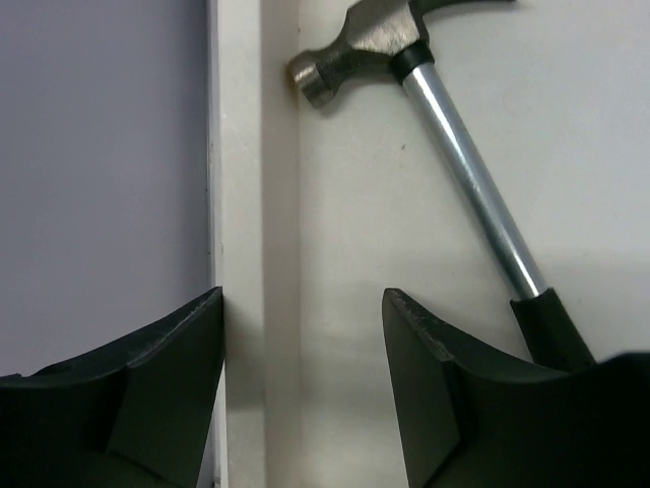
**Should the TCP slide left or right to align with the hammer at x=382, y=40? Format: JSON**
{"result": "right"}

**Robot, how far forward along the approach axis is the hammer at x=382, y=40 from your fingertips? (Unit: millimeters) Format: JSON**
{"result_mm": 58}

